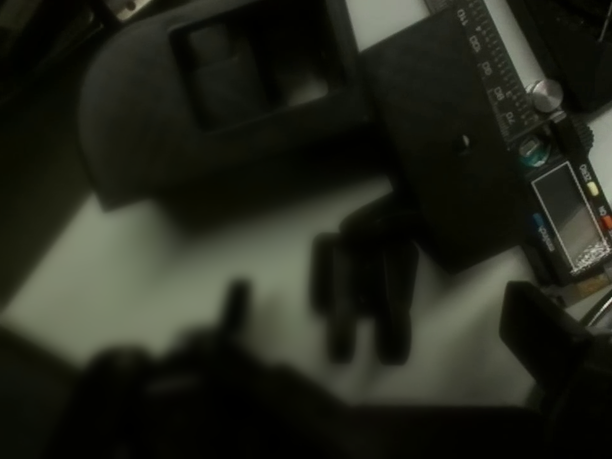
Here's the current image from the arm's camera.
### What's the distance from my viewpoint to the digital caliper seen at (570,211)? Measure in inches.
6.7

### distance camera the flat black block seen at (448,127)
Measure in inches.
5.4

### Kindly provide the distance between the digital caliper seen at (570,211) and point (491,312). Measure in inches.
2.0

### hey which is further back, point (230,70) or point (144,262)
point (144,262)

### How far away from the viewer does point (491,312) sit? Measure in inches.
7.8

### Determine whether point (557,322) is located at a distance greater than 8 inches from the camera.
no

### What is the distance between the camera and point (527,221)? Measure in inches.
5.9

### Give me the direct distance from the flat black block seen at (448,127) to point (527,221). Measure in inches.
1.6

